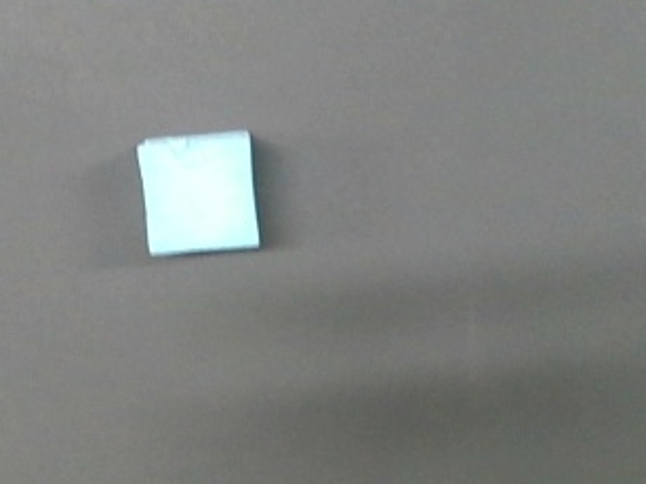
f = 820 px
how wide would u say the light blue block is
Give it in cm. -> 5.8
